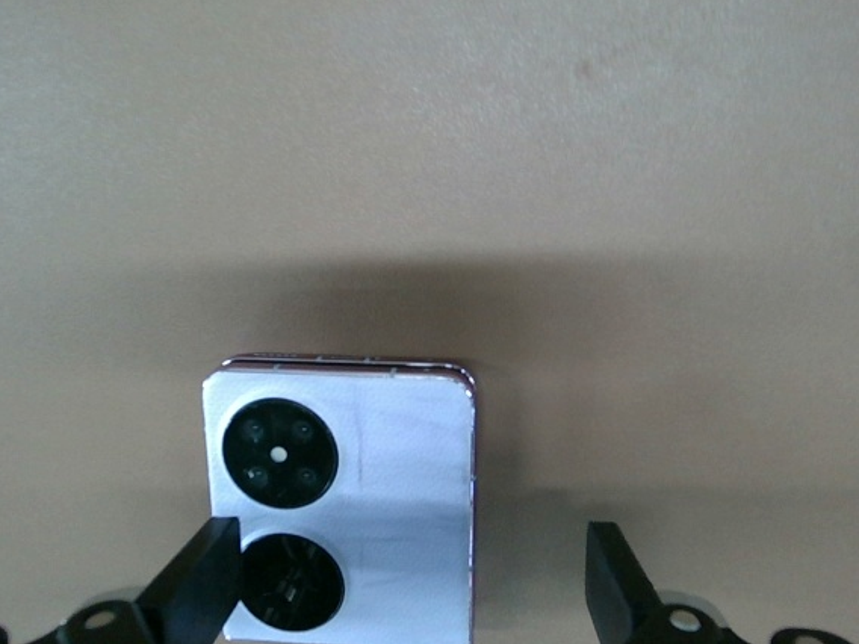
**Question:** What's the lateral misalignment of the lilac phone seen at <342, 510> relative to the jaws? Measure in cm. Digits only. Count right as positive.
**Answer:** -1.8

